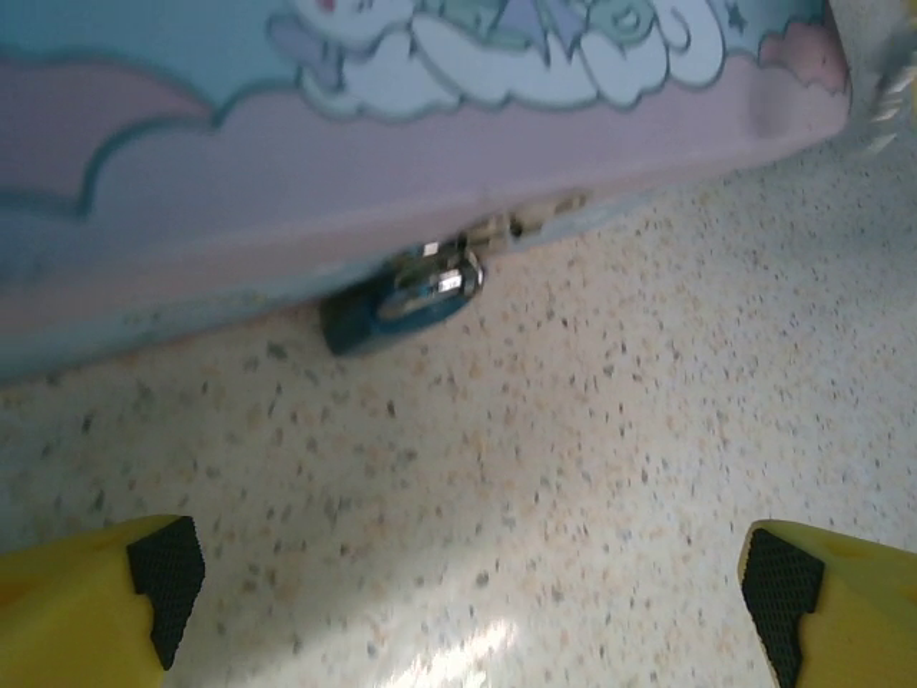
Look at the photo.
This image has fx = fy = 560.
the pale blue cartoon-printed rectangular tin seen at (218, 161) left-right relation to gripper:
left
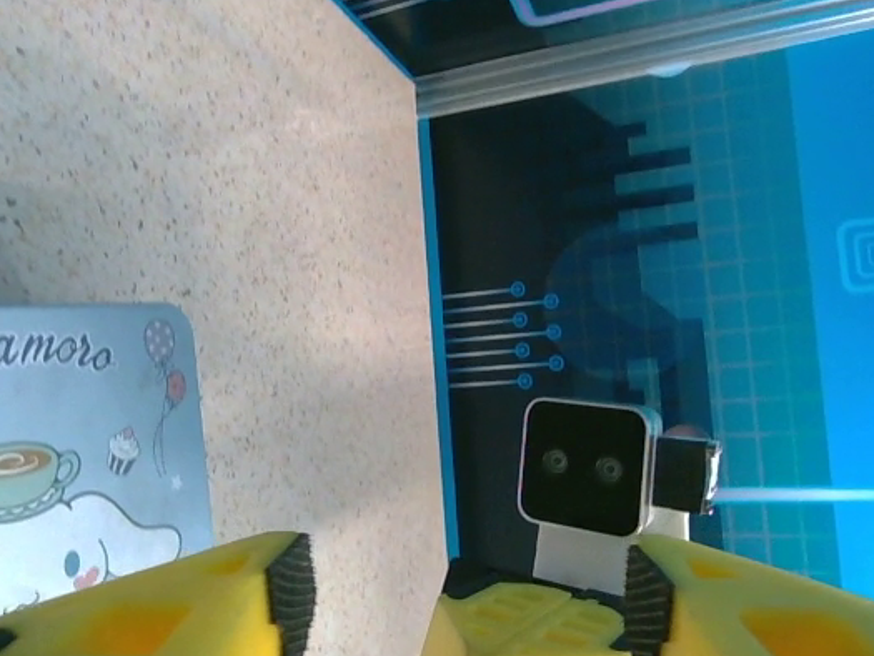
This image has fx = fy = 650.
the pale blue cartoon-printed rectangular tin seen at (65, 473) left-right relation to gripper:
left
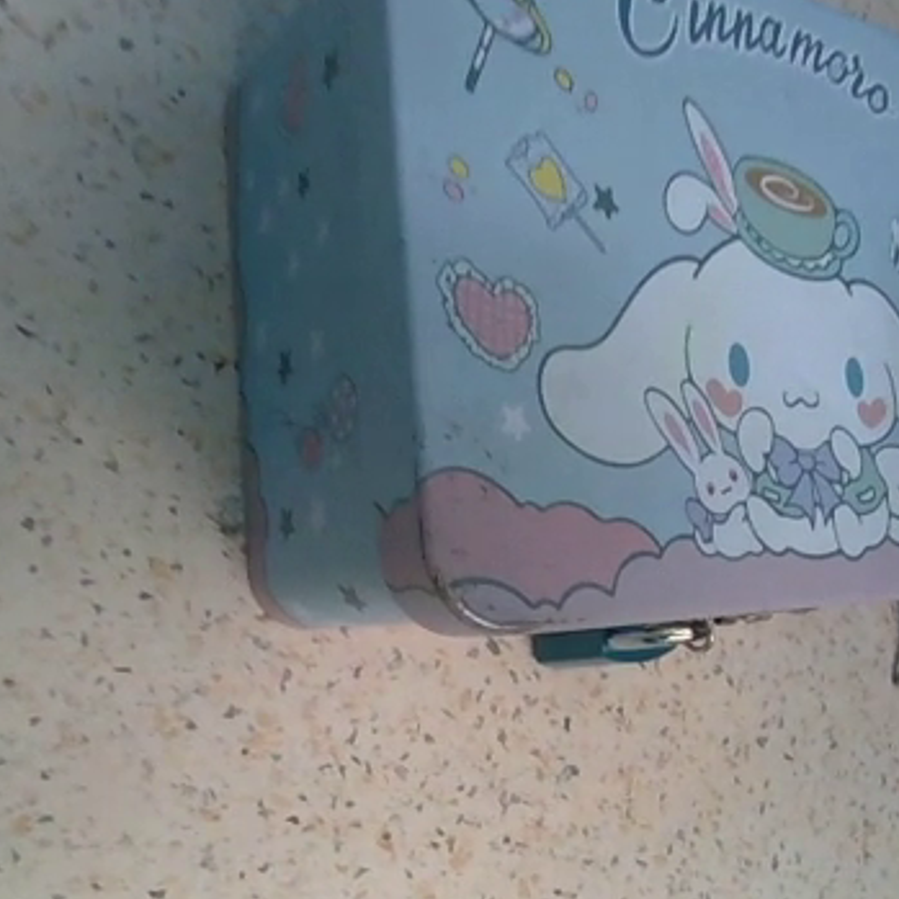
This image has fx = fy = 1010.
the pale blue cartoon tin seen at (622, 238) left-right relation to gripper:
right
